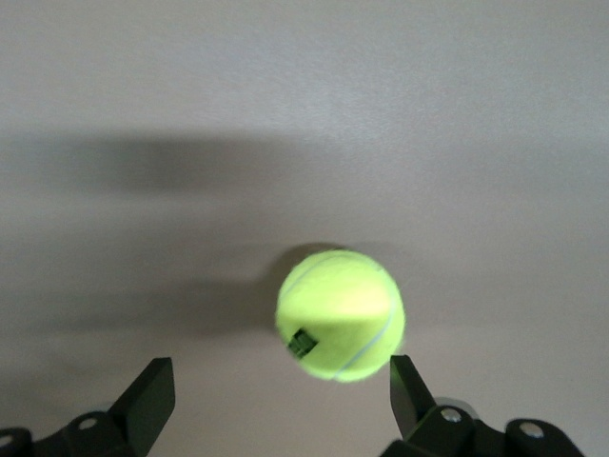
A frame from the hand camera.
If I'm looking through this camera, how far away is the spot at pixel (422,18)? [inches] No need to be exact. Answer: Its depth is about 8 inches.
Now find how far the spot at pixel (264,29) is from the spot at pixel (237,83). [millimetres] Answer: Looks like 30 millimetres.
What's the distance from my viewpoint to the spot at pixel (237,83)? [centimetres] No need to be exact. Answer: 19 centimetres or so.
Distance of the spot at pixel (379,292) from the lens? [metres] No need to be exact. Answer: Roughly 0.18 metres from the viewpoint.
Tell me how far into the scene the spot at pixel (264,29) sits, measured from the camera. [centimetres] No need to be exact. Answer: Roughly 19 centimetres from the viewpoint.
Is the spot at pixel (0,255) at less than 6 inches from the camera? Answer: no
